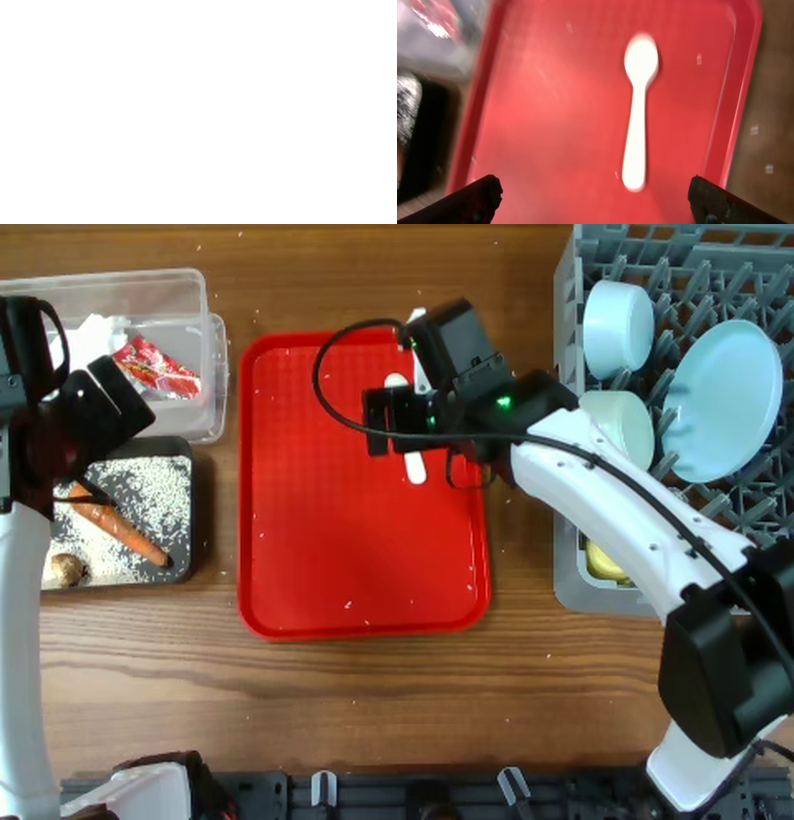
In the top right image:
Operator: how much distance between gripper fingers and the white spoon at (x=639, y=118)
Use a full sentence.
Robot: Measured at the fingertips, my distance to the white spoon at (x=639, y=118) is 0.124 metres.
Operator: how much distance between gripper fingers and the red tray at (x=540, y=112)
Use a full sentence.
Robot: Measured at the fingertips, my distance to the red tray at (x=540, y=112) is 0.165 metres.
